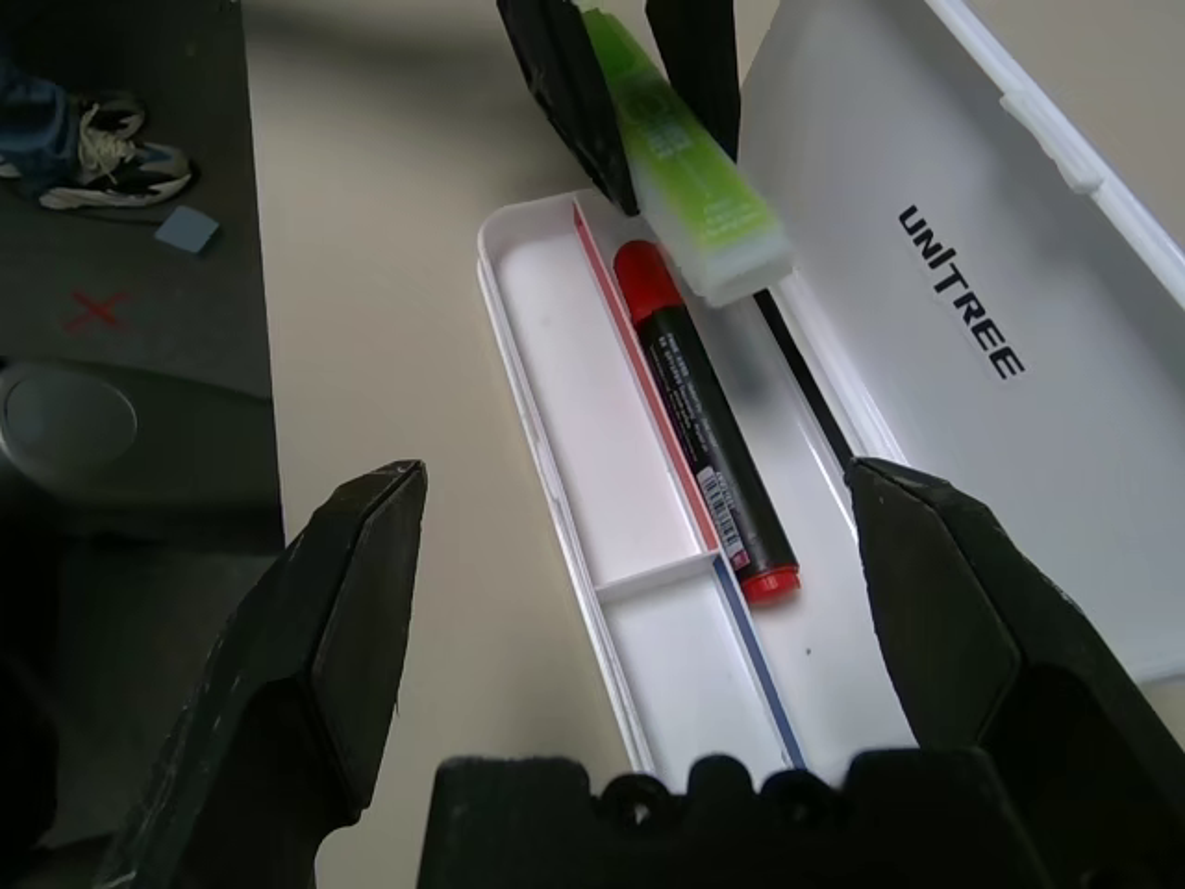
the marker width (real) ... 17 mm.
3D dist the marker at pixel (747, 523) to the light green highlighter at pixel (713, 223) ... 77 mm.
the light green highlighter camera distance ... 174 mm.
